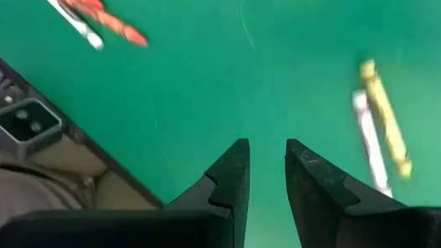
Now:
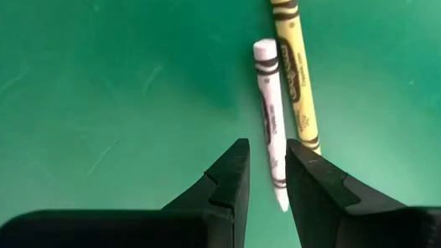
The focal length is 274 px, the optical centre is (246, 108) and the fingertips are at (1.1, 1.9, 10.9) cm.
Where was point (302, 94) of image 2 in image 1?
[387, 128]
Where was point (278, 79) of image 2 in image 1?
[371, 119]
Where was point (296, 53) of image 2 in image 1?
[381, 106]
